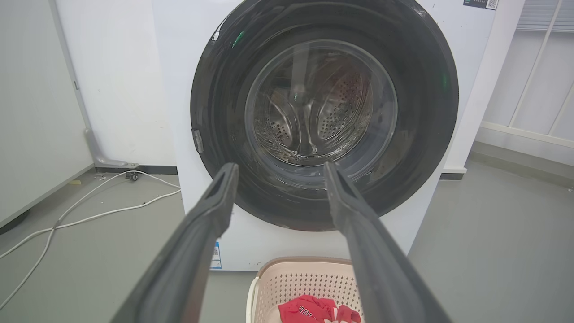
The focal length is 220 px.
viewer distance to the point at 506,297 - 0.613 meters
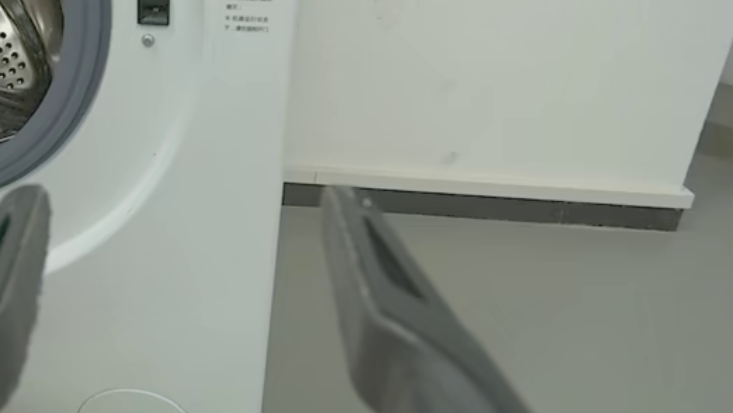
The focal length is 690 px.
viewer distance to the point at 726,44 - 1.168 meters
